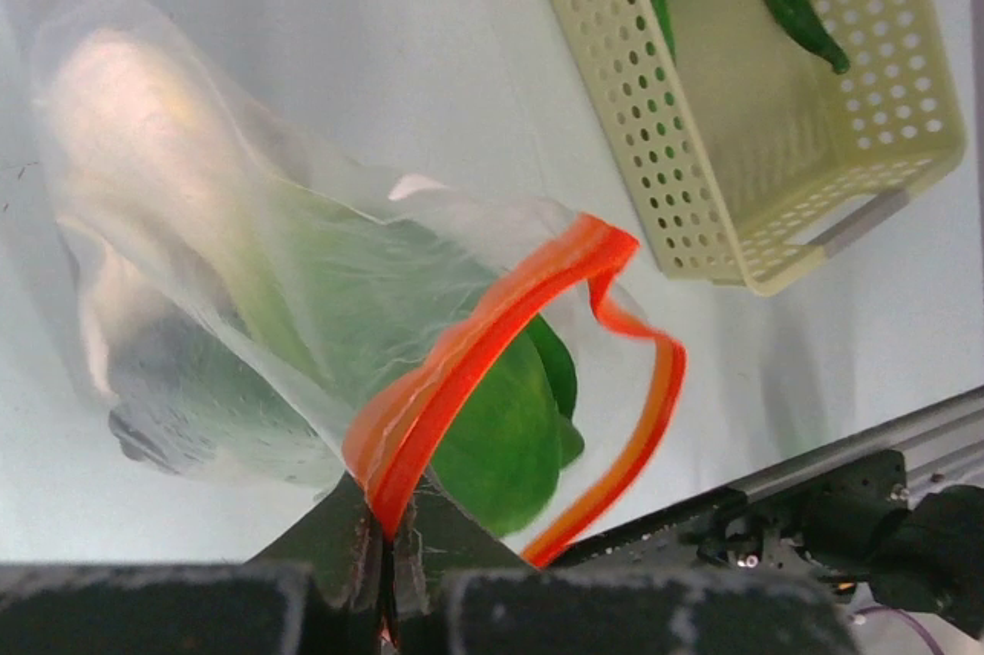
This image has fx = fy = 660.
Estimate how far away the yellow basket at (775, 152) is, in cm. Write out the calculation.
Physical size: about 24.0 cm
Edge pixels: (612, 147), (963, 147)
Size in pixels = 963 - 612 = 351 px
Distance from the camera = focal length * physical size / size in pixels = 660 * 24.0 / 351 = 45.1 cm
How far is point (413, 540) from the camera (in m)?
0.089
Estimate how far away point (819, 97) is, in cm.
50.0
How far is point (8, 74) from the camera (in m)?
0.332
